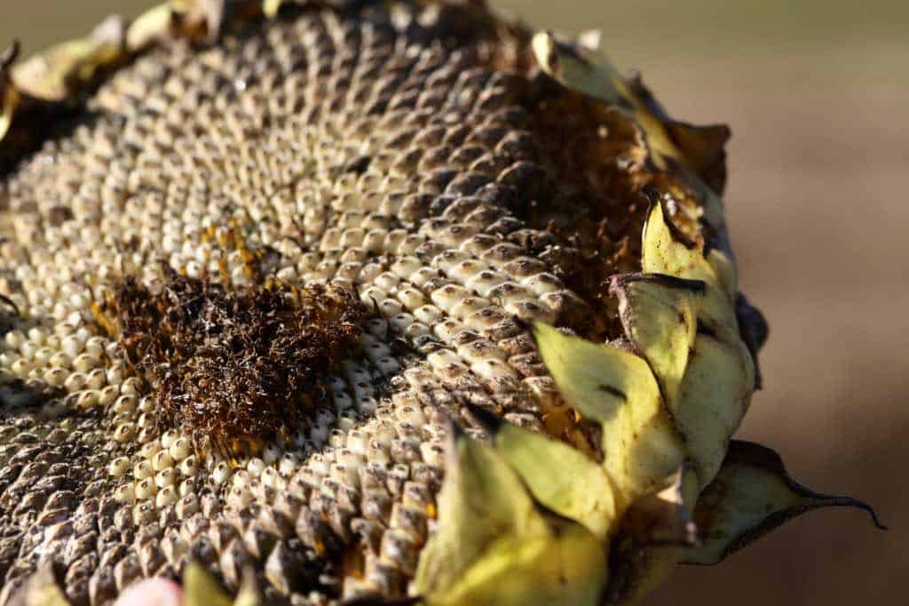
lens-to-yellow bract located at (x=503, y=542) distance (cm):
29
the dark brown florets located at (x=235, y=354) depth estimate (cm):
35
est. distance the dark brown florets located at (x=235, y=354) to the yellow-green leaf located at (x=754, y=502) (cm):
11
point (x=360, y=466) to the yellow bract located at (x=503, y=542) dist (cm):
4
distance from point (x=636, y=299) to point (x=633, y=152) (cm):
7
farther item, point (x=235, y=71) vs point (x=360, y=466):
point (x=235, y=71)
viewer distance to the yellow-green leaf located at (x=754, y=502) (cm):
33
